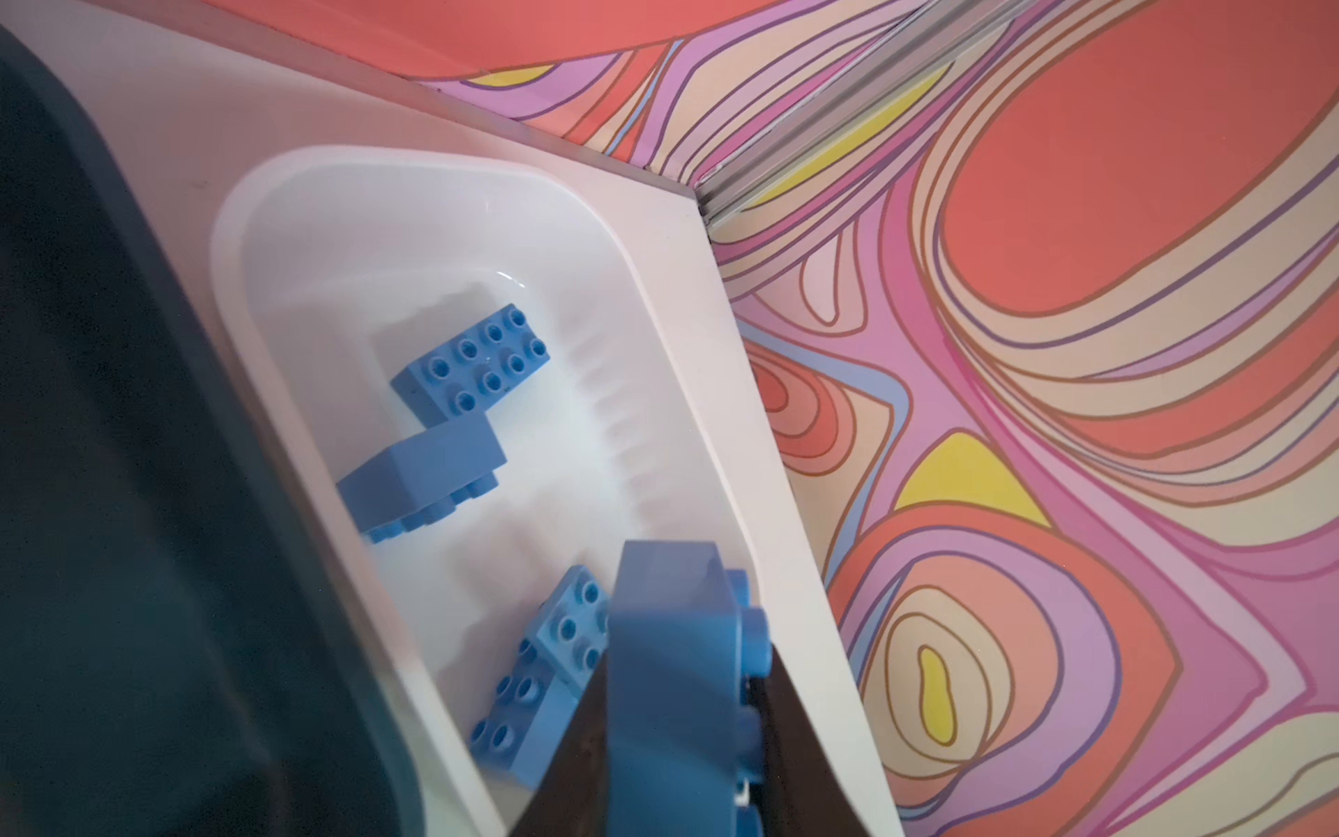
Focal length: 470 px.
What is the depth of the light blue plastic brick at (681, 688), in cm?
6.8
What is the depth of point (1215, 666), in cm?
33.3
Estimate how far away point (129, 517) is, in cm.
13.2
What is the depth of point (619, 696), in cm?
6.9
